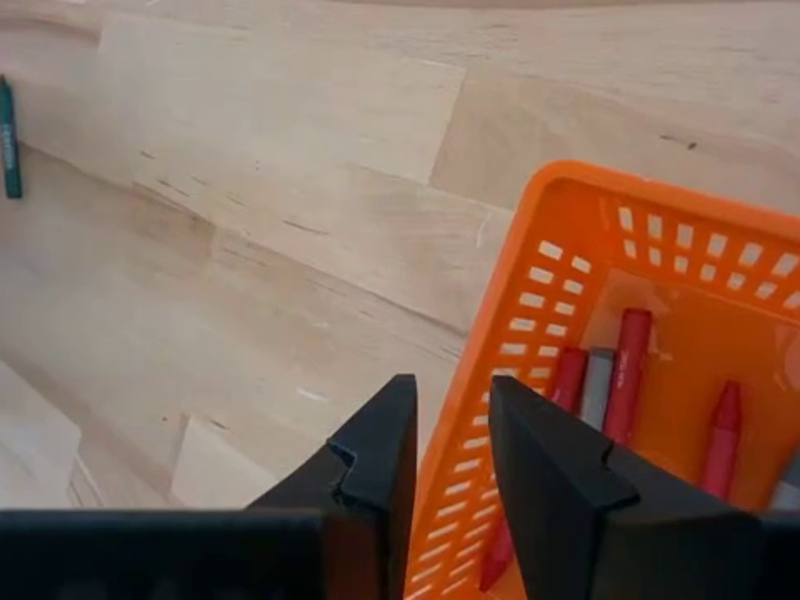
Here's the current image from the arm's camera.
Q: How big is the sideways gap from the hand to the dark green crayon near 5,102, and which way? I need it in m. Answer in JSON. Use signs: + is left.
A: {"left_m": 0.284}
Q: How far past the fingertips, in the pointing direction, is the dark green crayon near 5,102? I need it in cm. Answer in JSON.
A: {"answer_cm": 29.0}
